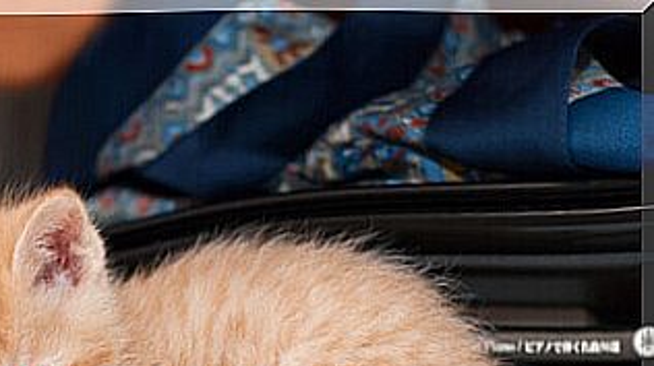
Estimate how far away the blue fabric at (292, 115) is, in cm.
92.8
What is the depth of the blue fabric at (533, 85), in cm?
82.5
